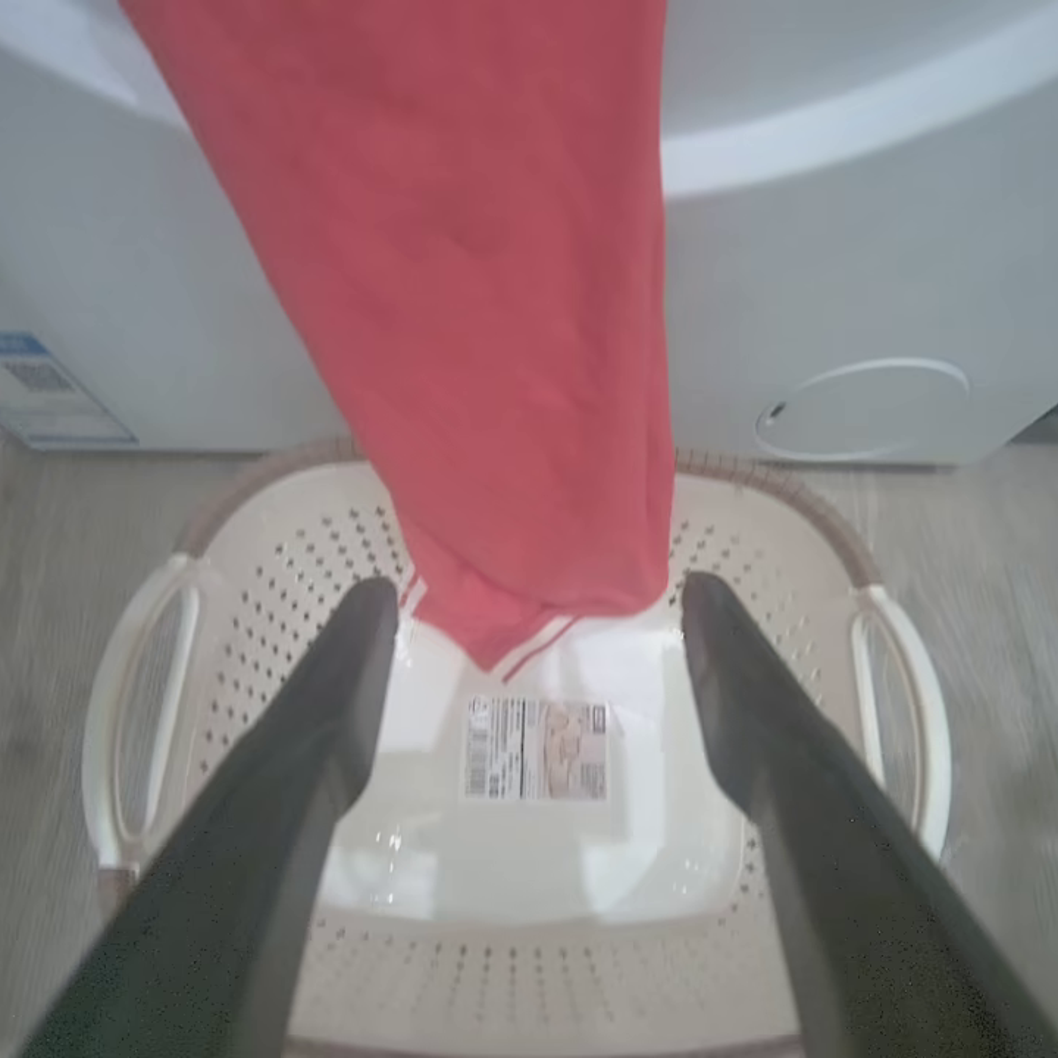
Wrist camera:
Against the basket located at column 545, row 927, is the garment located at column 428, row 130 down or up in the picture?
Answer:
up
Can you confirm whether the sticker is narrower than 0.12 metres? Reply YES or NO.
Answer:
YES
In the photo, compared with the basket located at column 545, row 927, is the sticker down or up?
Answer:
up
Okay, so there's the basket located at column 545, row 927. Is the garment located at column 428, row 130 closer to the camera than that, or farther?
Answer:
closer
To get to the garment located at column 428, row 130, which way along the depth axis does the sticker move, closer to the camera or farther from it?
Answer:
closer
